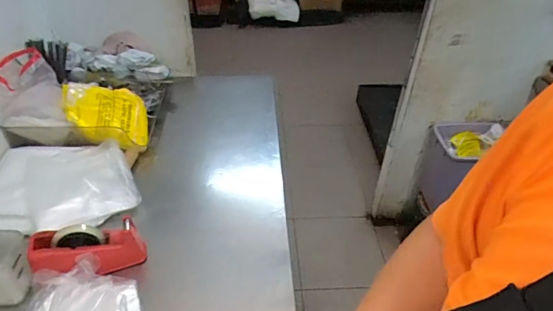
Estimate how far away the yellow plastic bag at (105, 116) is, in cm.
105.3
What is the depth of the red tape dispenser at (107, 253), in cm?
76.5
